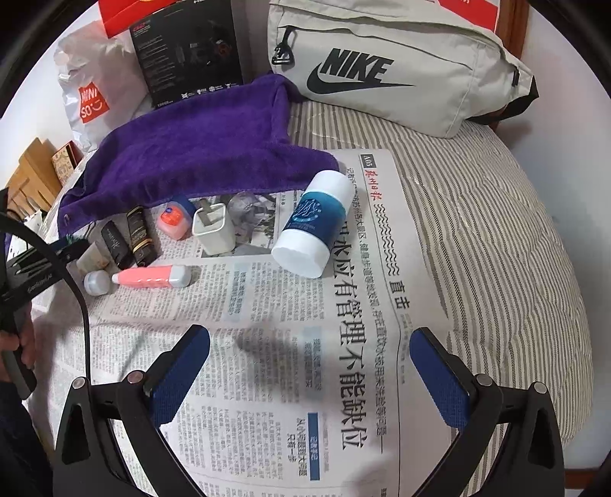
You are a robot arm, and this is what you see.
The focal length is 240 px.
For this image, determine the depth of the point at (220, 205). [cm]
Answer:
16.7
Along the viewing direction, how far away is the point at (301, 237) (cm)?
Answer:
14.1
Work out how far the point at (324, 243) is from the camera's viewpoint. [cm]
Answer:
14.4
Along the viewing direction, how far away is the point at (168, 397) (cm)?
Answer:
6.2
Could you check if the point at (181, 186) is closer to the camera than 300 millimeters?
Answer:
yes
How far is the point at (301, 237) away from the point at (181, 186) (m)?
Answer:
0.141
